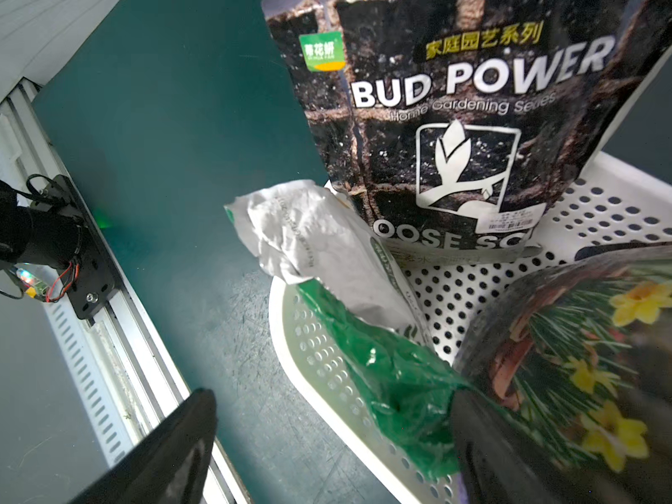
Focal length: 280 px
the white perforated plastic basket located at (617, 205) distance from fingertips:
9.5 inches.
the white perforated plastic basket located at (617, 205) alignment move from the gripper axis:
Right by 8.0 inches; up by 0.9 inches.
